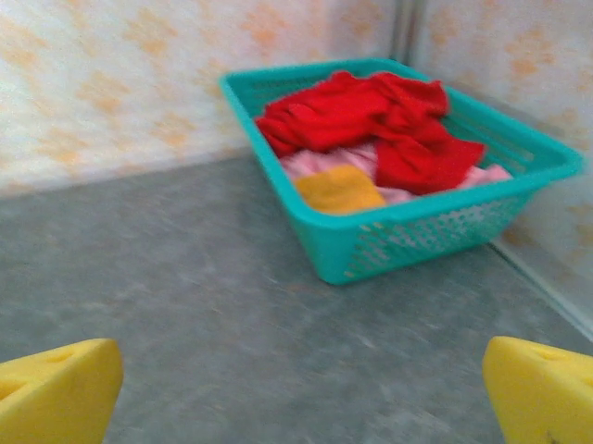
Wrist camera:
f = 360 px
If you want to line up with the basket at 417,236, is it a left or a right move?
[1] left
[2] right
[2] right
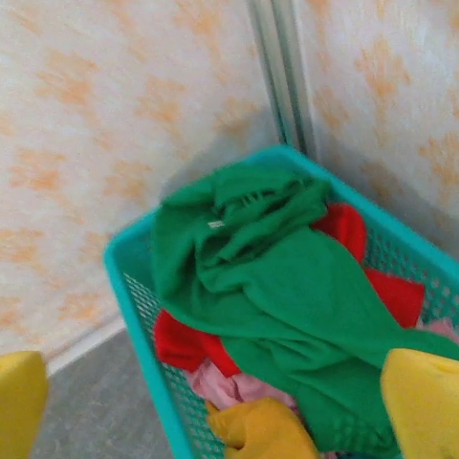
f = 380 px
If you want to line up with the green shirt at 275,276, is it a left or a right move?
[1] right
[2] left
[1] right
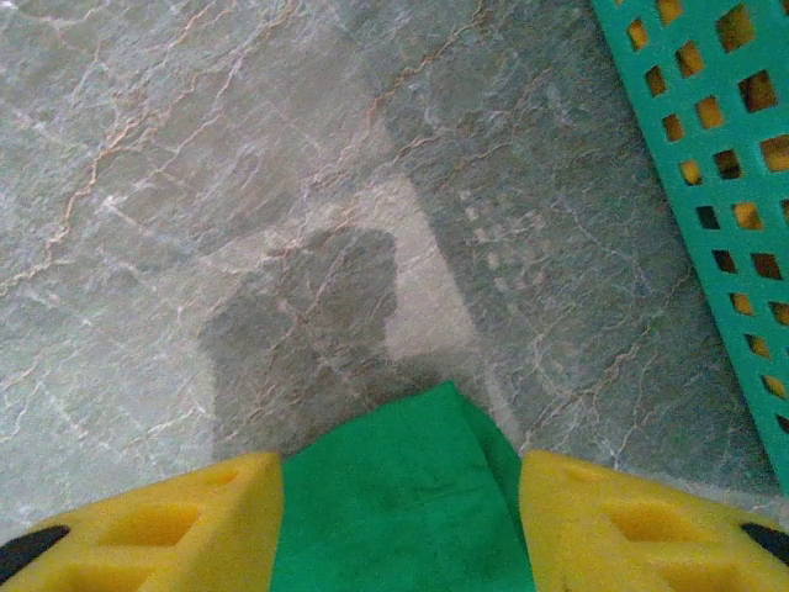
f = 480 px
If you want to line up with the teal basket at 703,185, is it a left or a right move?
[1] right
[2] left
[1] right
